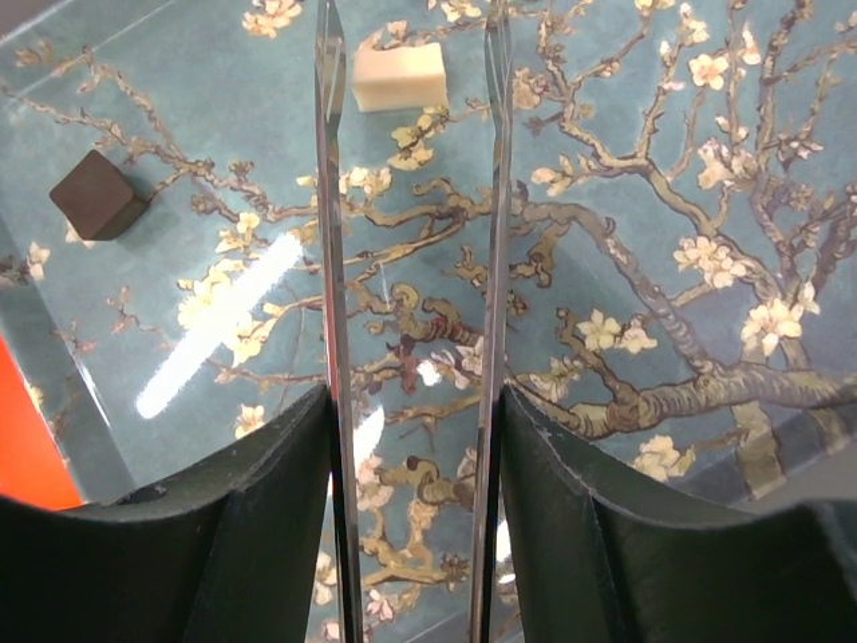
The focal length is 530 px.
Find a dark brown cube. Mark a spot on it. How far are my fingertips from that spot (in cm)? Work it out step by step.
Where the fingertips would meet: pixel (415, 397), depth ~ 14.9 cm
Dark brown cube: pixel (97, 200), depth ~ 20.5 cm
Forward = object depth - fingertip depth = 20.5 - 14.9 = 5.6 cm
Right of the fingertips ~ -12.7 cm
Down from the fingertips ~ -7.0 cm
Straight-line distance = sqrt(forward**2 + right**2 + down**2) = sqrt(5.6**2 + (-12.7)**2 + (-7.0)**2) = 15.5 cm
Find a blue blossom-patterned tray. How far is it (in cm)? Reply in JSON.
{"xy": [683, 298], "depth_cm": 20.1}
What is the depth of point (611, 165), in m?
0.207
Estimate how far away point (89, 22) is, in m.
0.225
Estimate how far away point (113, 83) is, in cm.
22.7
